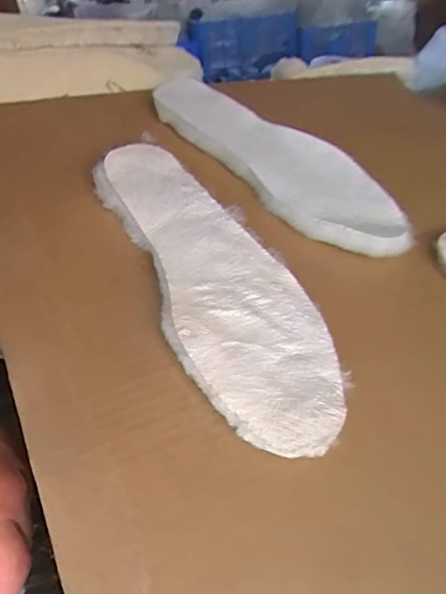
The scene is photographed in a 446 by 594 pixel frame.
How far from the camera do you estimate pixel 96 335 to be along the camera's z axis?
29.6 centimetres

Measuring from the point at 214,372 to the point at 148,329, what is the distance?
0.201 feet

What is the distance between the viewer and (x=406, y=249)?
37.1cm

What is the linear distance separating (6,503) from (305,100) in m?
0.632

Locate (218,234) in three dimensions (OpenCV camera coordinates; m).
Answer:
(-0.003, -0.047, 0.339)

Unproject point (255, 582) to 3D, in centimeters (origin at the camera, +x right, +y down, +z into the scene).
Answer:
(1.6, 14.1, 22.0)

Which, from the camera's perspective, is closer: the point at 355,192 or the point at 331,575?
the point at 331,575

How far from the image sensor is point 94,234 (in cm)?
34.6

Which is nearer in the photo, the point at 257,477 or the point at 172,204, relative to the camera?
the point at 257,477

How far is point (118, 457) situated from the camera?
249mm

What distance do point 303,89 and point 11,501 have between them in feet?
1.979

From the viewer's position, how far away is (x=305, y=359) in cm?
28.2

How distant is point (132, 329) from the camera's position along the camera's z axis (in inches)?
11.82

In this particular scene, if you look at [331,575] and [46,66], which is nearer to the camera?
[331,575]

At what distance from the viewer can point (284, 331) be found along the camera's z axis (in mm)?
293

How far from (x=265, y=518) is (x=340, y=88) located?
22.47 inches

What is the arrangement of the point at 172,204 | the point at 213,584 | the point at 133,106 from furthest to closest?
1. the point at 133,106
2. the point at 172,204
3. the point at 213,584

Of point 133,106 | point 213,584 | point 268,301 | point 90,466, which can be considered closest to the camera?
point 213,584

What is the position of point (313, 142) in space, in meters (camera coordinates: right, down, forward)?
(0.086, -0.146, 0.423)

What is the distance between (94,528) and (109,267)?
176mm

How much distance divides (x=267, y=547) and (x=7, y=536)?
0.139 meters

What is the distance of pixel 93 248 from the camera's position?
340 millimetres

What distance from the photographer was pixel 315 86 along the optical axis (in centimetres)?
61.2
